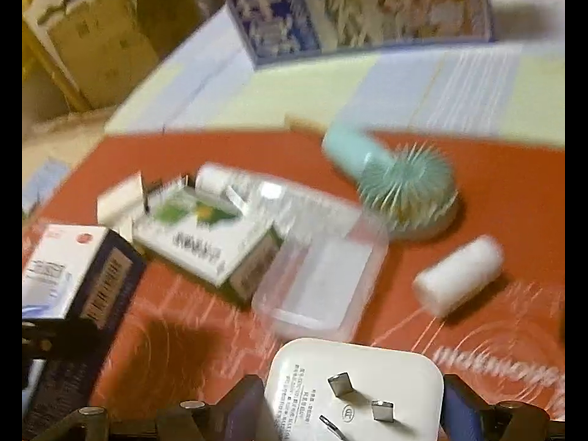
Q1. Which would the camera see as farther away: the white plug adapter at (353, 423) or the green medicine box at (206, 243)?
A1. The green medicine box, by depth.

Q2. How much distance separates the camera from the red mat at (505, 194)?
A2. Looks like 28.8 centimetres.

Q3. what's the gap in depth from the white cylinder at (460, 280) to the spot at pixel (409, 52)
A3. Around 22.0 centimetres deeper.

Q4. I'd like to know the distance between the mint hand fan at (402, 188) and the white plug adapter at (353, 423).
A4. Estimated: 18.5 centimetres.

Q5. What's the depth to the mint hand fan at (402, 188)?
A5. I'd estimate 27.6 centimetres.

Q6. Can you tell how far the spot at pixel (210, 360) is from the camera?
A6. It's about 27.8 centimetres away.

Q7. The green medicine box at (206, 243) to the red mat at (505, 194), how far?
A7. About 20.5 centimetres, straight-line.

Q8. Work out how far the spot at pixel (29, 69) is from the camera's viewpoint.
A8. Depth: 139.0 centimetres.

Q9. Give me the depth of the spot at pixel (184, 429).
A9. About 8.3 centimetres.

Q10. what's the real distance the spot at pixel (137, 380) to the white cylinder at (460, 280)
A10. 21.8 centimetres or so.

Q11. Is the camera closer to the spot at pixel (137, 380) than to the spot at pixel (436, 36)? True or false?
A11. True

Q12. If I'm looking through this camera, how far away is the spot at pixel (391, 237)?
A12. Approximately 28.7 centimetres.

